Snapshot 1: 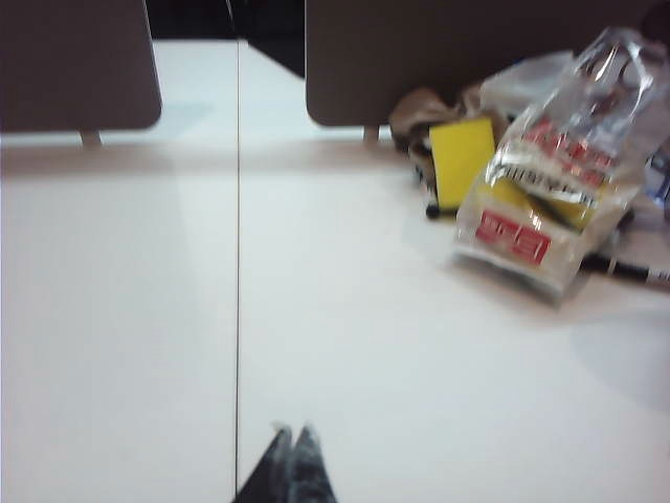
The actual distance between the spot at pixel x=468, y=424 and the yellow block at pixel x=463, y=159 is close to 315 millimetres.
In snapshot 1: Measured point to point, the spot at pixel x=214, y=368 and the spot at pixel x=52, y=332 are 132 millimetres apart.
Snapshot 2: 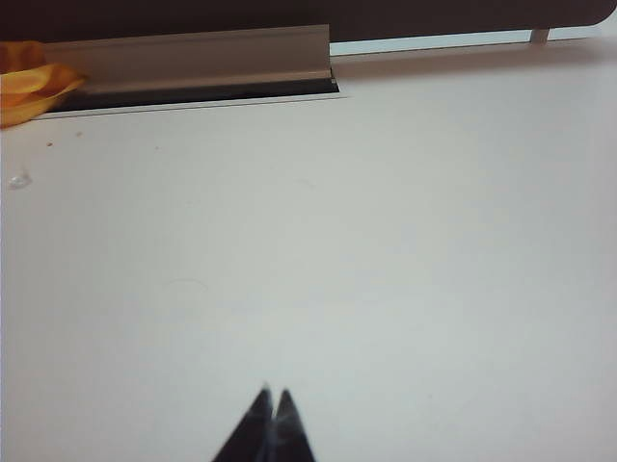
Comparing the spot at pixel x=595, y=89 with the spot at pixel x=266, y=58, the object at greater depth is the spot at pixel x=266, y=58.
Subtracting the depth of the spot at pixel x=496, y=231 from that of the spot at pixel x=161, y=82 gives 267 millimetres.
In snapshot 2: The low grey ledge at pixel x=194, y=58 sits 573 millimetres from the camera.
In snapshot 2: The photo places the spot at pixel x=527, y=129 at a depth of 432 millimetres.
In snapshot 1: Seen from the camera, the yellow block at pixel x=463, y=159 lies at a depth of 534 millimetres.
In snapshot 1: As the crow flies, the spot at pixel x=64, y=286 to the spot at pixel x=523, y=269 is 392 millimetres.
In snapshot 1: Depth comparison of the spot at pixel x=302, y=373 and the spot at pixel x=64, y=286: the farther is the spot at pixel x=64, y=286.
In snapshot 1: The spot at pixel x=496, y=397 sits 328 millimetres from the camera.
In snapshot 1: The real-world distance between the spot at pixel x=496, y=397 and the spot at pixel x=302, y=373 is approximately 136 millimetres.
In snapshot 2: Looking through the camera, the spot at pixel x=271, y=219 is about 336 millimetres away.
